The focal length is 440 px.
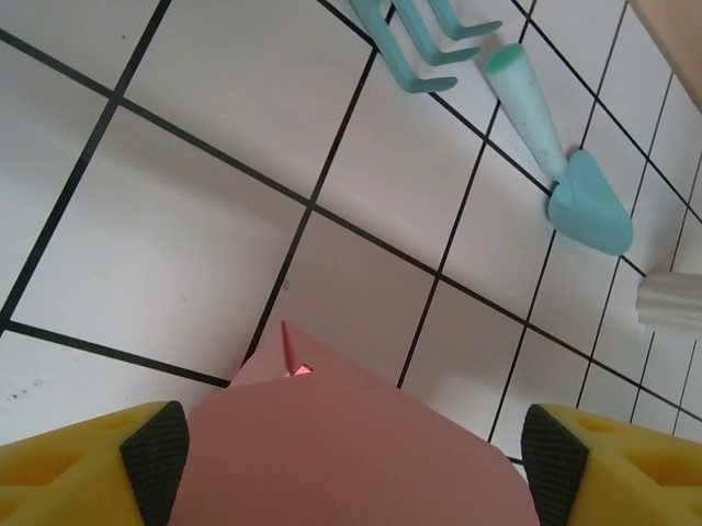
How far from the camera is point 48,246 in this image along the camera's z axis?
0.561ft

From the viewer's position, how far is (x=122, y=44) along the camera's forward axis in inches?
7.08

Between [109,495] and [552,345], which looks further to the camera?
[552,345]

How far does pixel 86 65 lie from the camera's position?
6.84 inches

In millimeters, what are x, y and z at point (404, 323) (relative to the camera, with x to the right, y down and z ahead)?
(34, 36, 267)

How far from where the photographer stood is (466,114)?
283 millimetres

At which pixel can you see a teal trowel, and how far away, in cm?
(559, 153), 30.6 cm

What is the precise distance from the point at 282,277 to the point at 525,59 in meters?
0.195

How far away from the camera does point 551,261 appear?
340 millimetres

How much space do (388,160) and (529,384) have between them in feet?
0.688

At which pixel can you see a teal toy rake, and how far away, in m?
(423, 33), 0.257 m

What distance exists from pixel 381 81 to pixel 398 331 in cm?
14.7

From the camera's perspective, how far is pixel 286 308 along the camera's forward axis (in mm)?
226

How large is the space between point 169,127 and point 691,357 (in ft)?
1.899

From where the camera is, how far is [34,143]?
16.7cm

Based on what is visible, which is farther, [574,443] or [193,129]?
[193,129]

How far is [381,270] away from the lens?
256mm

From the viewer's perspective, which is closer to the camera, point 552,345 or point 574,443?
point 574,443

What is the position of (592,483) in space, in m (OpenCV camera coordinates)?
(0.039, 0.035, 0.068)
